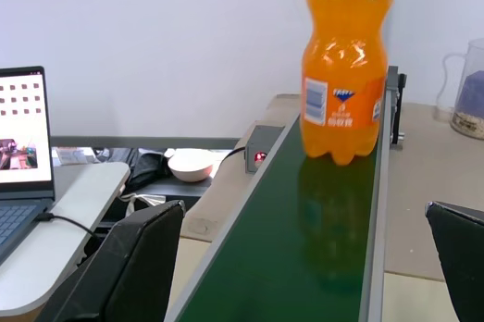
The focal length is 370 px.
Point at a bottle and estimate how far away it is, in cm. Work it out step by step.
Position in the image: (344, 68)
Endpoints: (301, 65), (386, 70)
Size in the image = sqrt((386 - 301)**2 + (70 - 65)**2) = 85 px
Physical size ~ 5.8 cm
Distance = focal length * physical size / size in the image = 370 * 5.8 / 85 = 25.2 cm
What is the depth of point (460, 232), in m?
0.088
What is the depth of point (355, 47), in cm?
23.9
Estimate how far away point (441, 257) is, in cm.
9.7
